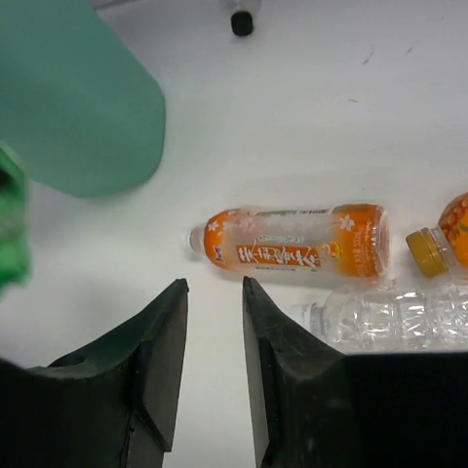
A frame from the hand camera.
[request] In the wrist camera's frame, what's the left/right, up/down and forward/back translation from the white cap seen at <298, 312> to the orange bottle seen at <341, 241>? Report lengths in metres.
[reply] 0.032 right / 0.062 up / 0.017 back
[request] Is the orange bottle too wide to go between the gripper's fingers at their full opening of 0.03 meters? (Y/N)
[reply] Y
